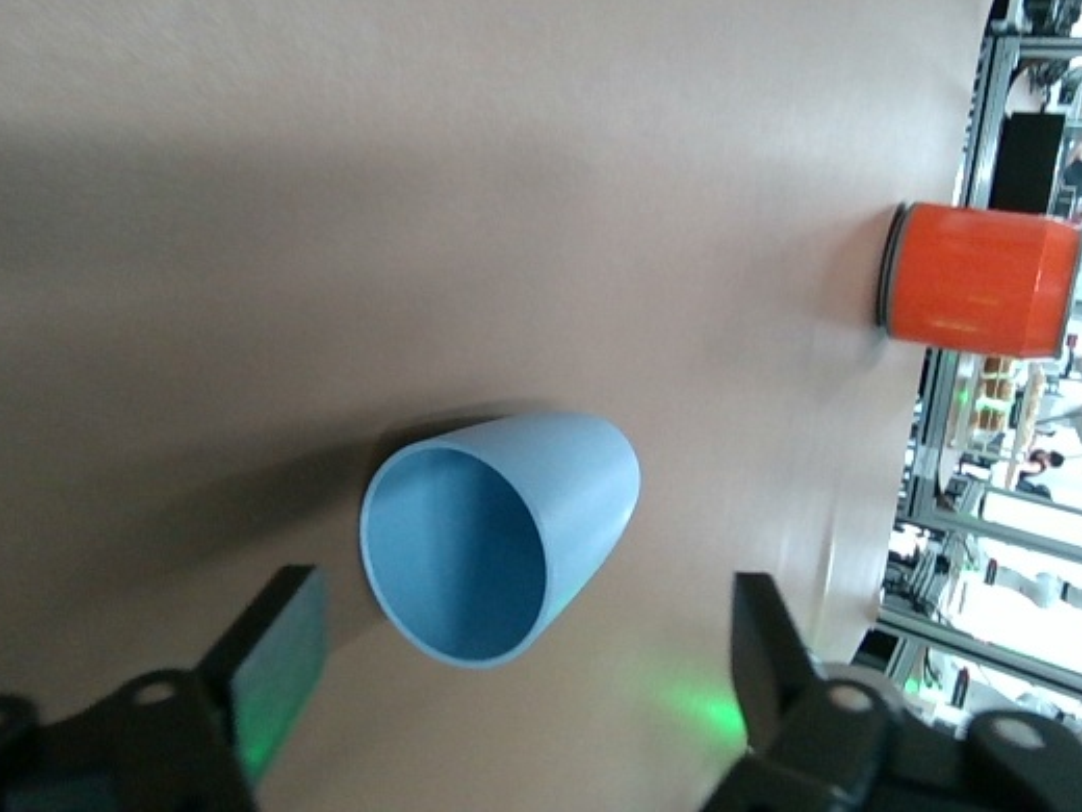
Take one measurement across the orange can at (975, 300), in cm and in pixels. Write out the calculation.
True size ~ 16.9 cm
Edge pixels: (968, 351), (988, 211)
Apparent size = sqrt((988 - 968)**2 + (351 - 211)**2) = 141 px
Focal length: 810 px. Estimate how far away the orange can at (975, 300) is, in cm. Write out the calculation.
Distance = focal length * true size / apparent size = 810 * 16.9 / 141 = 97.1 cm
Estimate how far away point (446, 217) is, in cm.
29.9
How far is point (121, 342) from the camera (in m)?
0.203
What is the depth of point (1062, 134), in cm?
189.1
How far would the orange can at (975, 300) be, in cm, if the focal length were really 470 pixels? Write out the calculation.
Distance = focal length * true size / apparent size = 470 * 16.9 / 141 = 56.3 cm
